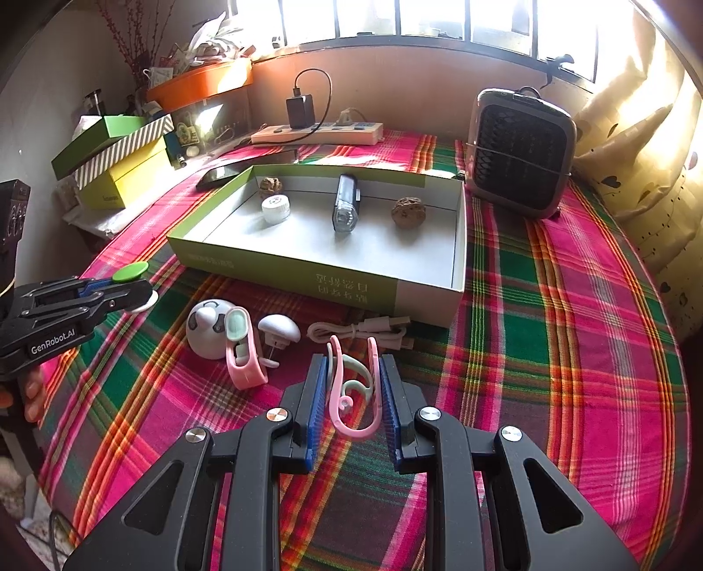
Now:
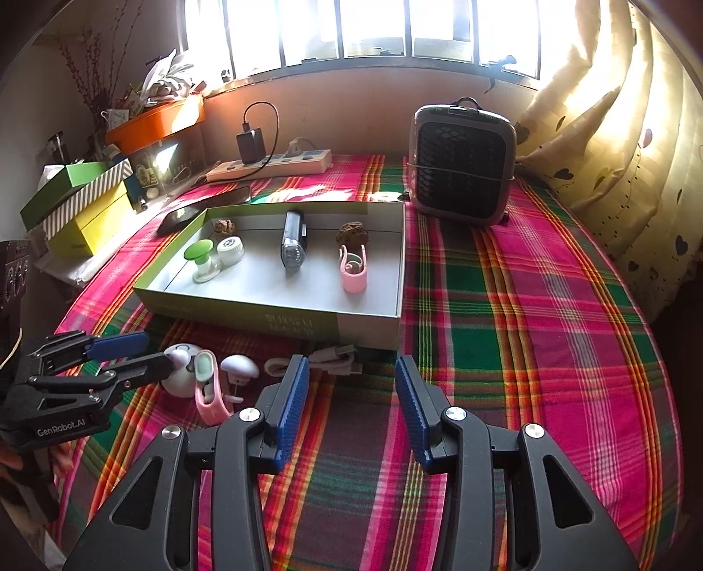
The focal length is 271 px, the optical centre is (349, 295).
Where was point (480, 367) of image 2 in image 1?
[529, 358]
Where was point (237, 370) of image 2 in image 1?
[277, 330]
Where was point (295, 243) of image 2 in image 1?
[348, 206]
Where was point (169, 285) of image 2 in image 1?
[208, 237]
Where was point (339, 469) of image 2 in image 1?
[378, 451]
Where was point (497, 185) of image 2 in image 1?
[554, 178]
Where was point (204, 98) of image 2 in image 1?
[253, 62]
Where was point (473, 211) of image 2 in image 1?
[528, 201]
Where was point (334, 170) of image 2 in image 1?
[385, 143]
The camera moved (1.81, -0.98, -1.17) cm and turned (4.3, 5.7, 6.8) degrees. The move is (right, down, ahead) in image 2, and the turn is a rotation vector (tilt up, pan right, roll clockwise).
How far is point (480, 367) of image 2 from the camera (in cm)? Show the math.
In image 1: (529, 358)
Lens distortion: too large to triangulate
Depth ≈ 16.4 cm
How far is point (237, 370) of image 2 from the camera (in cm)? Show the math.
In image 1: (277, 330)
Lens distortion: too large to triangulate
Depth ≈ 15.2 cm
